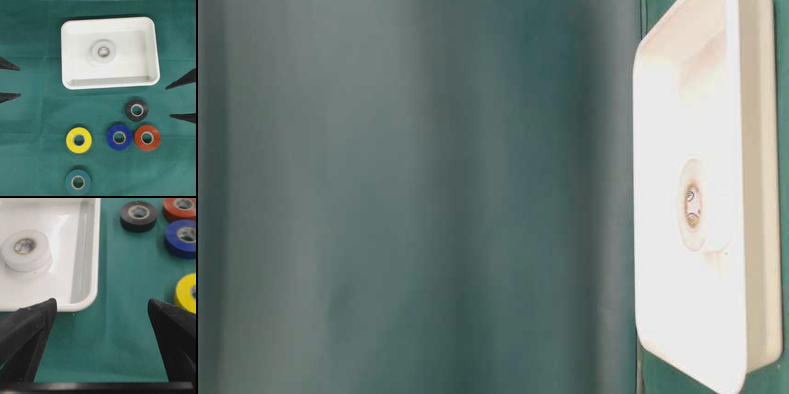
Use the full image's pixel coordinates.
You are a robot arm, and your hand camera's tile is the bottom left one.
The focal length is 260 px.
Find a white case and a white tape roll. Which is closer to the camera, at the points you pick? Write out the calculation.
White case: at (89, 259), depth ≈ 38.8 cm
White tape roll: at (26, 250), depth ≈ 43.2 cm
Compare the depths: 38.8 < 43.2
Closer: white case
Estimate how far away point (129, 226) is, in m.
0.46
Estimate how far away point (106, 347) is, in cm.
34.0
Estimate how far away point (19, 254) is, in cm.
40.6
